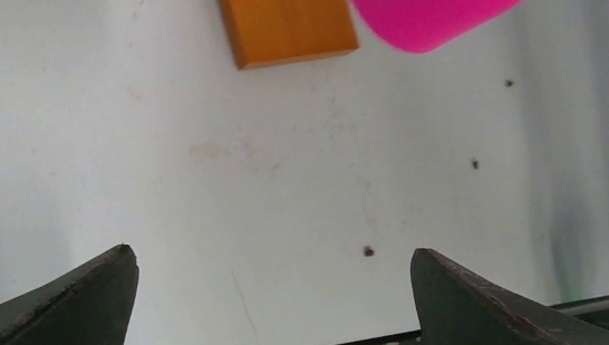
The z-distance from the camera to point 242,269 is 0.38 m.
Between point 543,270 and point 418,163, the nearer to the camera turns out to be point 418,163.
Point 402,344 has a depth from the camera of 0.45 m.
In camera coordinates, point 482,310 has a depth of 0.10 m.
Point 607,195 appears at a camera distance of 0.68 m.
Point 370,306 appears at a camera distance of 0.44 m.
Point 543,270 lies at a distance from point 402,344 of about 0.24 m.
